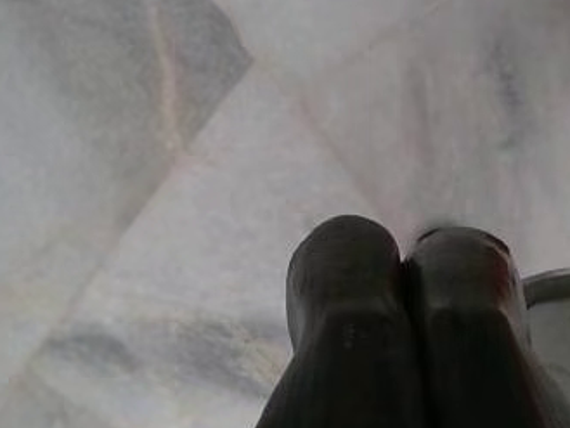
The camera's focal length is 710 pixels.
(1) How far from the camera would you say the spot at column 84, row 87 is?
Solution: roughly 66.5 centimeters
(2) Quick one: depth of the spot at column 200, row 361?
Solution: roughly 65.9 centimeters
(3) How far is the spot at column 68, row 215 located from the spot at column 520, row 32?
Solution: roughly 44.4 centimeters
(4) Quick one: depth of the spot at column 68, row 215?
Solution: roughly 66.9 centimeters
